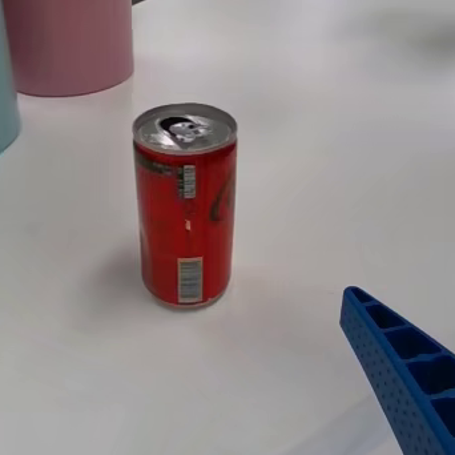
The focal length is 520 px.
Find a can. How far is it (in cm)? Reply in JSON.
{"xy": [182, 205], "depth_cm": 25.2}
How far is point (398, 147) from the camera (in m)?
0.43
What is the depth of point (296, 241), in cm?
33.2
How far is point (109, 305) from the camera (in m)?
0.29
